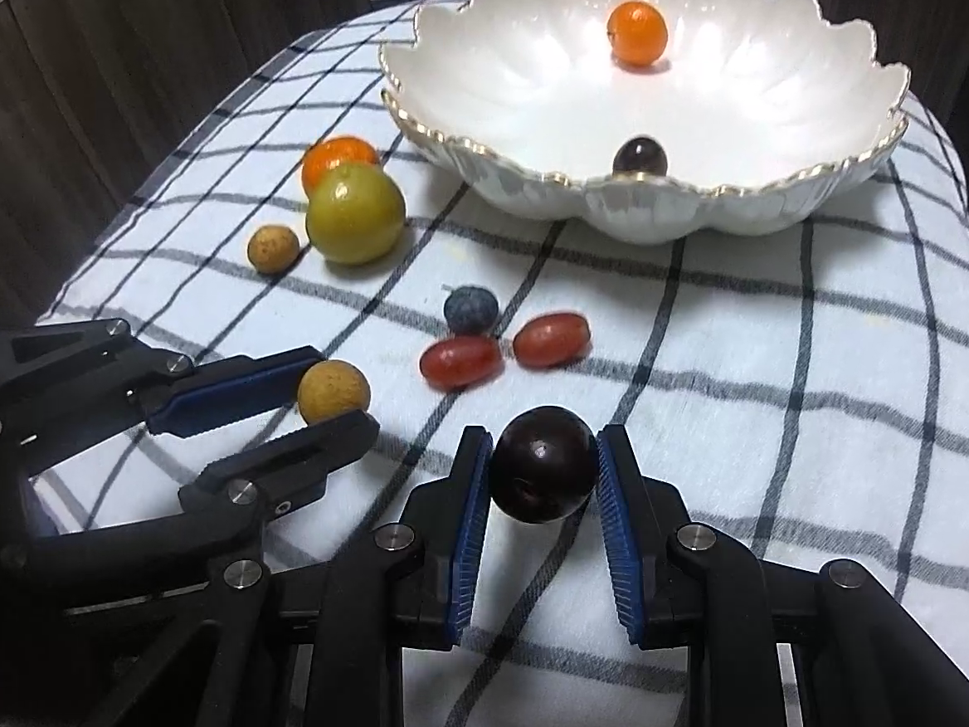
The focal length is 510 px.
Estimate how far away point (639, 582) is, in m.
0.070
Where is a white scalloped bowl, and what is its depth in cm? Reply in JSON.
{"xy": [768, 107], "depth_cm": 28.5}
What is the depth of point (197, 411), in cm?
11.6
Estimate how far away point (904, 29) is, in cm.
53.8
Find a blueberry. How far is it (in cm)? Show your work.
Location: (469, 309)
Opposite edges: (444, 310), (499, 310)
Span in the image = 499 - 444 = 55 px
Physical span ~ 2.2 cm
Distance from the camera = focal length * physical span / span in the image = 510 * 2.2 / 55 = 20.4 cm
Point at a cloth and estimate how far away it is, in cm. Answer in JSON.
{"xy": [833, 388], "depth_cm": 17.1}
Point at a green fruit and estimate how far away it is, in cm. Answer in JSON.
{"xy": [358, 208], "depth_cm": 21.0}
